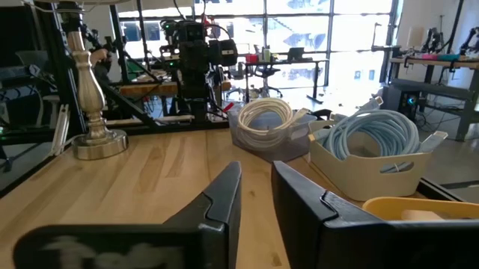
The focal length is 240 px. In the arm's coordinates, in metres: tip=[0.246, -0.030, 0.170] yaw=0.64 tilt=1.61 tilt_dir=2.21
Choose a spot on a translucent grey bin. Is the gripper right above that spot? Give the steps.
Translucent grey bin: at (292, 148)
Going straight down, the gripper lands: below the picture
Gap right in the picture: about 0.099 m
Gap up in the picture: about 0.409 m
Picture right, in the arm's axes = (cos(yaw), sin(yaw)) = (cos(0.64), sin(0.64)) = (0.802, 0.597)
Picture up, in the arm's axes = (-sin(yaw), cos(yaw)) = (-0.597, 0.802)
Move = gap right * picture right + gap up * picture up = 0.099 * (0.802, 0.597) + 0.409 * (-0.597, 0.802) = (-0.165, 0.387) m
Goal = tip + move = (0.246, -0.030) + (-0.165, 0.387) = (0.081, 0.357) m
Length of the move = sqrt((-0.165)^2 + 0.387^2) = 0.421 m
Lined up (within 0.02 m)? 0.421 >= 0.02, so no
